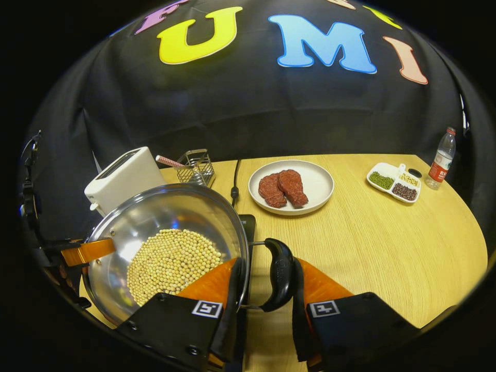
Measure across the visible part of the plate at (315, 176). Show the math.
Physical span ~ 20.2 cm
Opposite edges: (248, 187), (333, 187)
Span in the image = 333 - 248 = 85 px
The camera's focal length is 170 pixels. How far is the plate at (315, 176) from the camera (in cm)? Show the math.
Depth = focal length * physical span / span in the image = 170 * 20.2 / 85 = 40.4 cm
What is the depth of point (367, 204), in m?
0.33
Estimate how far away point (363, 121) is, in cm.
46.6
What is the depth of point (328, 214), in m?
0.33
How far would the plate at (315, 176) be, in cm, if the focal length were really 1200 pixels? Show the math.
Depth = focal length * physical span / span in the image = 1200 * 20.2 / 85 = 285.2 cm
